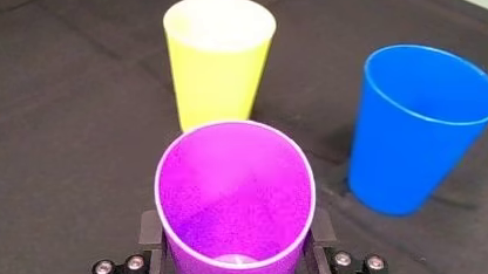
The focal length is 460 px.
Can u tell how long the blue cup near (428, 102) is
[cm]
9.4 cm.
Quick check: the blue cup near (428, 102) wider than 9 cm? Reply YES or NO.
NO.
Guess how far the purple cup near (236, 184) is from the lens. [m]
0.190 m.
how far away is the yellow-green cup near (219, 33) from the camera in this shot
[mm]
294 mm.
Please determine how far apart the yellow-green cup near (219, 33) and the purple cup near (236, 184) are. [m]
0.127 m.
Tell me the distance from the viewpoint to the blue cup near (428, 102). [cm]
26.4 cm.
